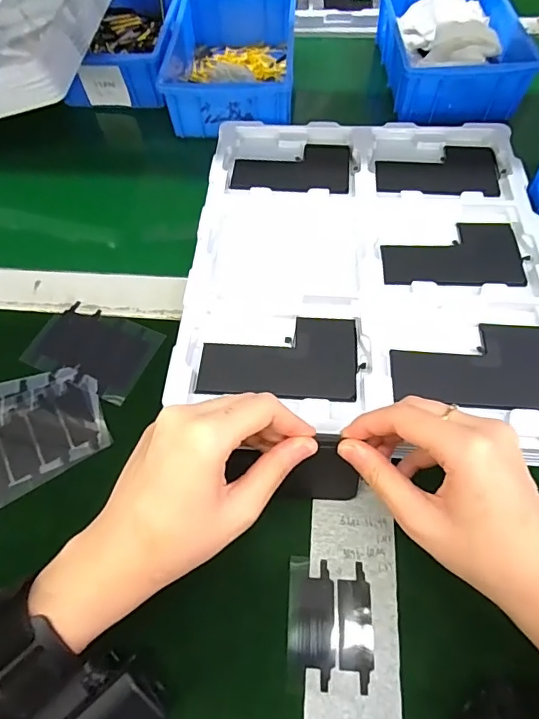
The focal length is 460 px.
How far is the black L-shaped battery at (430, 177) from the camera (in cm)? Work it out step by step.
Edge pixels: (375, 167), (498, 172)
Real size ≈ 11.1 cm
Apparent size = √((498 − 375)² + (172 − 167)²) = 123 px
Depth = focal length × real size ÷ apparent size = 460 × 11.1 ÷ 123 = 41.5 cm
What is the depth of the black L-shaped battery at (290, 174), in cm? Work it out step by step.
Edge pixels: (233, 166), (349, 170)
Real size ≈ 10.9 cm
Apparent size = √((349 − 233)² + (170 − 166)²) = 116 px
Depth = focal length × real size ÷ apparent size = 460 × 10.9 ÷ 116 = 43.2 cm
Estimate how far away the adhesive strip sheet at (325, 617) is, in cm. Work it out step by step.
Edge pixels: (326, 561), (321, 691)
Real size ≈ 7.3 cm
Apparent size = √((326 − 321)² + (691 − 561)²) = 130 px
Depth = focal length × real size ÷ apparent size = 460 × 7.3 ÷ 130 = 25.8 cm
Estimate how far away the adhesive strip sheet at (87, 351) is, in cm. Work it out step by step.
Edge pixels: (41, 329), (142, 375)
Real size ≈ 8.6 cm
Apparent size = √((142 − 41)² + (375 − 329)²) = 111 px
Depth = focal length × real size ÷ apparent size = 460 × 8.6 ÷ 111 = 35.6 cm
